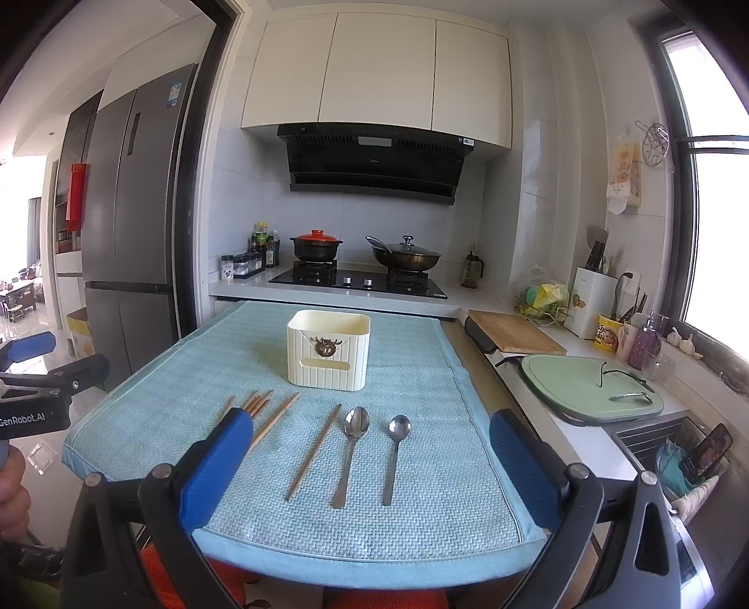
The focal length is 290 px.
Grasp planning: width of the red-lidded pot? 20.6 centimeters
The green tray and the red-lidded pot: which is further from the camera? the red-lidded pot
